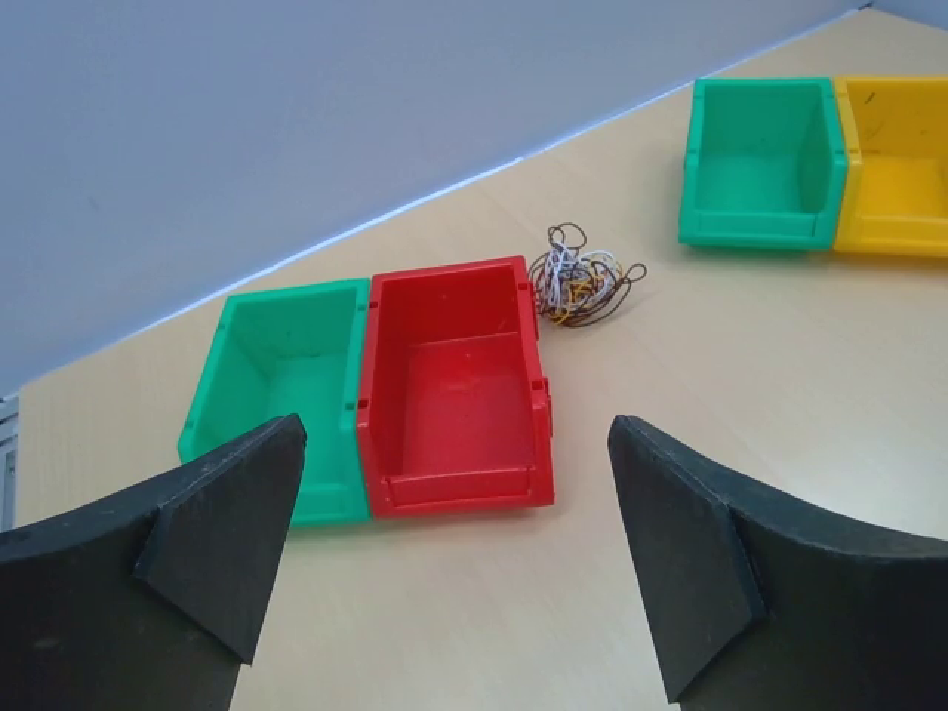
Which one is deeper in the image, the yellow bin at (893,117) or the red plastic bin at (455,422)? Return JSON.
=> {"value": "yellow bin"}
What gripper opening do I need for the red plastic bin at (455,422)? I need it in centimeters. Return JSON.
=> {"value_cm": 12.0}
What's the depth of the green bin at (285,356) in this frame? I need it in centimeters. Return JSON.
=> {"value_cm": 50.3}
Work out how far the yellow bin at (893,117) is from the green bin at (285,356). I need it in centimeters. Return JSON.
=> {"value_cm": 59.7}
